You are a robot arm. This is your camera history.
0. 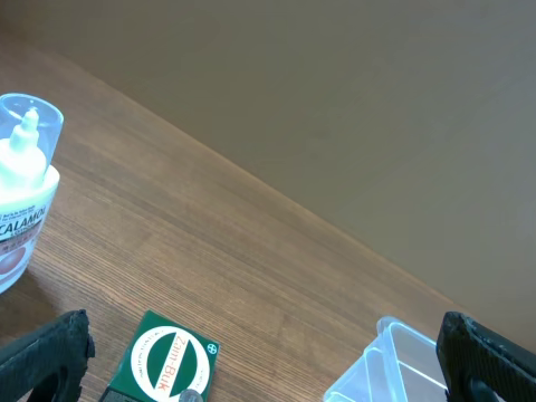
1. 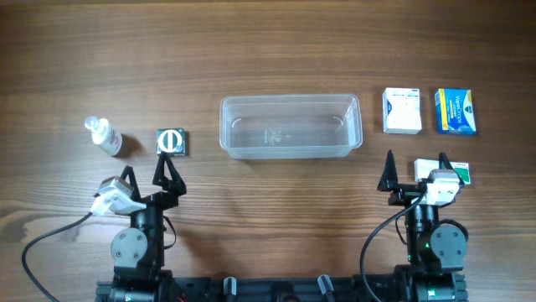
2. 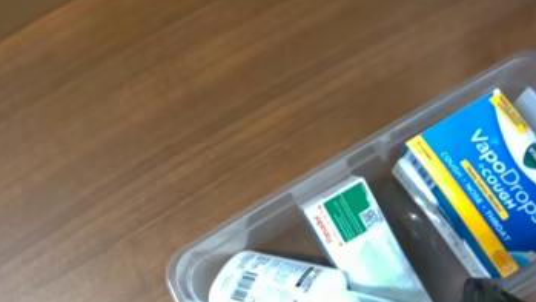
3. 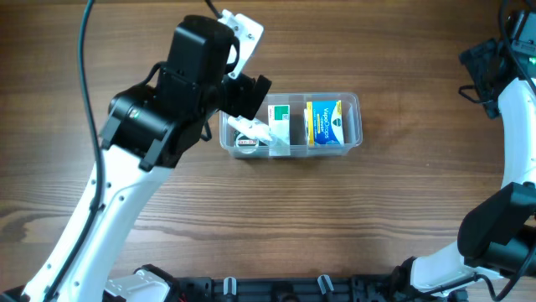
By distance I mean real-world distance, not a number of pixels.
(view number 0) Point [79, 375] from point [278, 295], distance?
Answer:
As the crow flies, point [79, 375] to point [278, 295] is 32.3 centimetres.
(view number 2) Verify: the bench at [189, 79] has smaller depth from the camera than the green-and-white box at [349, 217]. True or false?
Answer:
false
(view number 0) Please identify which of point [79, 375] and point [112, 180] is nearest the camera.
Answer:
In the comparison between point [79, 375] and point [112, 180], the closer to the camera is point [79, 375].
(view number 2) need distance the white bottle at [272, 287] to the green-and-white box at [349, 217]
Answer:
Between the white bottle at [272, 287] and the green-and-white box at [349, 217], the distance is 7.6 centimetres.
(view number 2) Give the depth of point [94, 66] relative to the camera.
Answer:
The distance between the camera and point [94, 66] comes out to 51.6 centimetres.
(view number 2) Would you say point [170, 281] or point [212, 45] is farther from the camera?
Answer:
Between point [170, 281] and point [212, 45], the greater distance from the camera belongs to point [212, 45].
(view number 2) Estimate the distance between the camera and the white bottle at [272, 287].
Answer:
From where the picture was taken, the white bottle at [272, 287] is about 36.9 centimetres away.
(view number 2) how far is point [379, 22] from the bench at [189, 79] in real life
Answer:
The segment joining the bench at [189, 79] and point [379, 22] has a length of 19.9 centimetres.
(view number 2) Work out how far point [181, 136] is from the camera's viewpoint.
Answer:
Point [181, 136] sits 48.1 centimetres from the camera.
